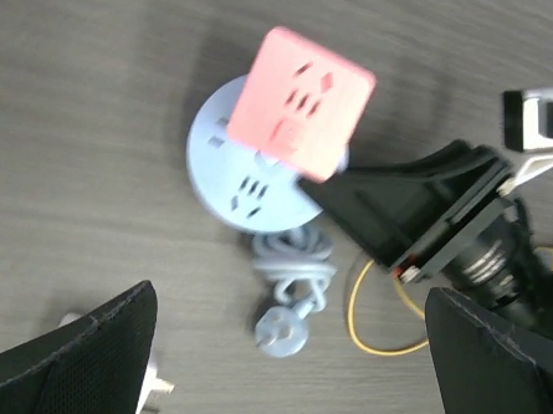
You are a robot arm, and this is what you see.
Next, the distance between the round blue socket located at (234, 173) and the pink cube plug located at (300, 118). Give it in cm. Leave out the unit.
7.4
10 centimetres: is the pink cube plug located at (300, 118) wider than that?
no
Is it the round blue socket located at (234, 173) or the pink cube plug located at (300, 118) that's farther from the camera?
round blue socket
